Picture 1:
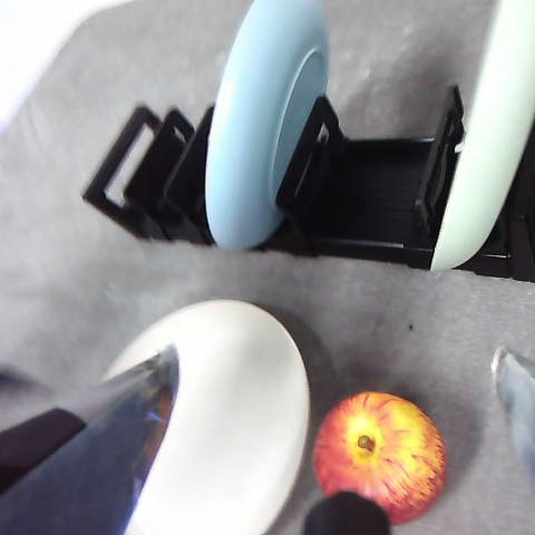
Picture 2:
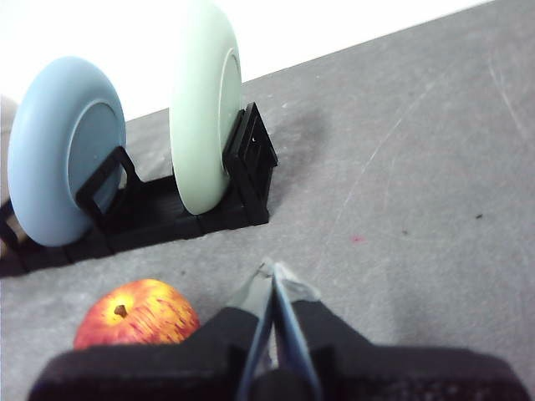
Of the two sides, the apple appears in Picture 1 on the right.
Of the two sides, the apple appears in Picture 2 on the left.
